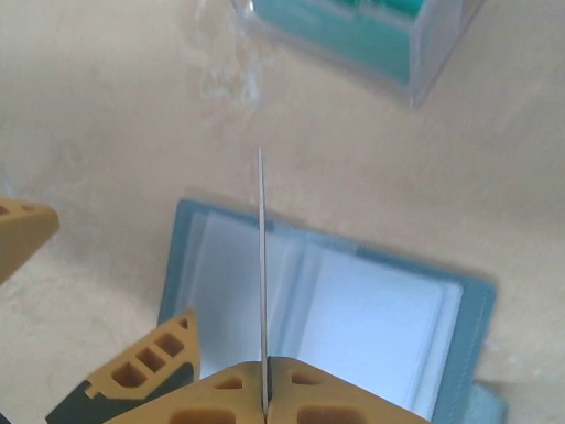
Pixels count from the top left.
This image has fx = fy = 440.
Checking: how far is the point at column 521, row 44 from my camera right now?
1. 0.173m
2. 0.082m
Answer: 1. 0.173m
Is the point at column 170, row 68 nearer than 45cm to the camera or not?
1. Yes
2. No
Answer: 1. Yes
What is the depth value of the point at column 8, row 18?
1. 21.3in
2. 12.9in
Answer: 2. 12.9in
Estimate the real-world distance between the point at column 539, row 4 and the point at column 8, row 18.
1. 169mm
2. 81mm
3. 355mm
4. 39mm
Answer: 3. 355mm
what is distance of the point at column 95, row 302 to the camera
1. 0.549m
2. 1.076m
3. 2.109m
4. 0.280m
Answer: 4. 0.280m
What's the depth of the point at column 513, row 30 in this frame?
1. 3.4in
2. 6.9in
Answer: 2. 6.9in
